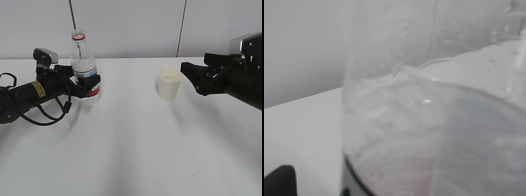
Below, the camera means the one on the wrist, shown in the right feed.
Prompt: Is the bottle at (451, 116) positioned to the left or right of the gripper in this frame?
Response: Right.

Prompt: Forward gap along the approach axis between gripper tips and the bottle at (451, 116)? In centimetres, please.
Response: 21.1 cm.

